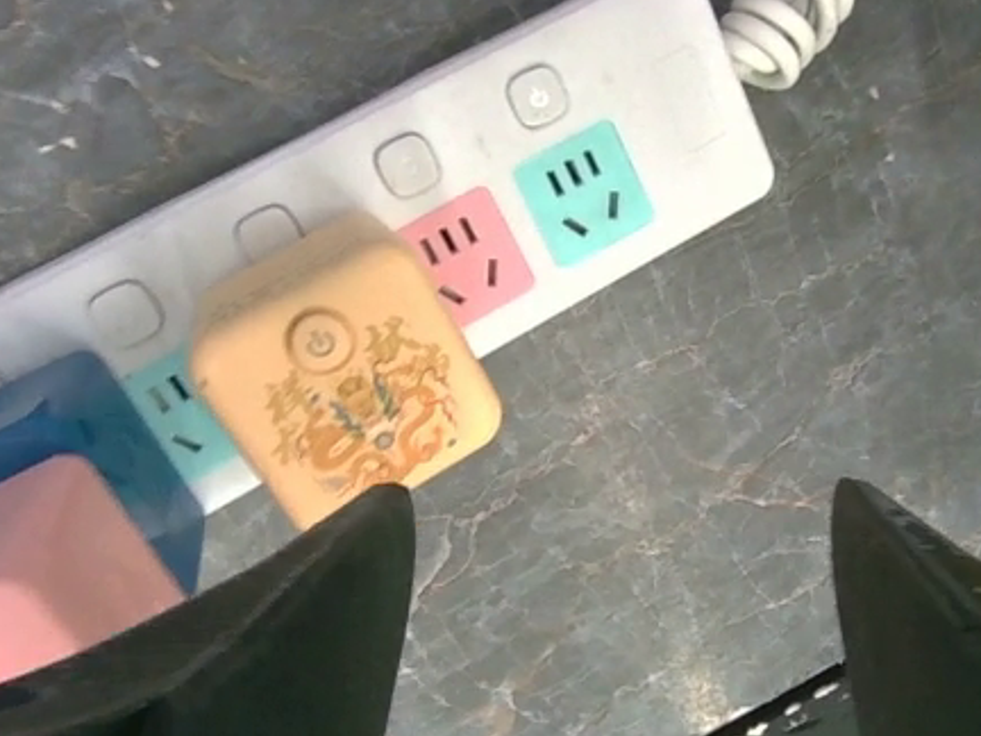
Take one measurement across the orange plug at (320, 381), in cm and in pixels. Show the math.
Actual size ≈ 5.5 cm
Edges: (229, 433), (447, 311)
Size in pixels = √((447 − 229)² + (433 − 311)²) = 250 px
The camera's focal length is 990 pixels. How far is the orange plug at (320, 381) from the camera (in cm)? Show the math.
Depth = focal length × actual size / size in pixels = 990 × 5.5 / 250 = 21.8 cm
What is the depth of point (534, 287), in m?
0.29
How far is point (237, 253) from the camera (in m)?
0.26
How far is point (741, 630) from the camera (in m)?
0.39
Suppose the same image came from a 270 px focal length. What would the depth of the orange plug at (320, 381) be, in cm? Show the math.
Depth = focal length × actual size / size in pixels = 270 × 5.5 / 250 = 5.9 cm
